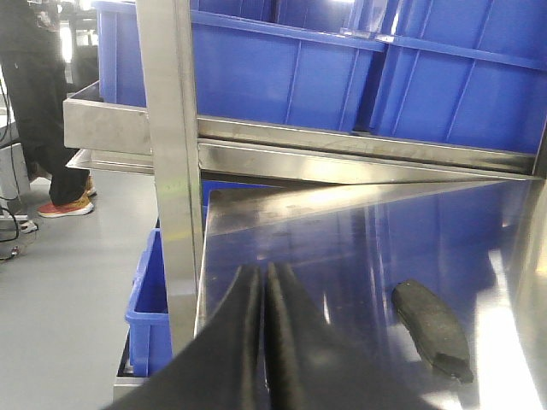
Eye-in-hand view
What is the distance between the camera and the point at (62, 385)?
about 49.6 in
What's the distance between the point at (96, 122) and the blue bin at (150, 299)?
about 17.1 in
Report the depth value at the point at (218, 231).
about 19.8 in
Of the two, the point at (96, 122) and the blue bin at (150, 299), which one is farther back?
the blue bin at (150, 299)
Estimate the distance from the camera to the point at (326, 351).
about 2.9 in
From this vantage point, how far off is the point at (164, 164)?
about 23.7 in
Please report the distance between the lens and the point at (104, 125).
about 24.5 in
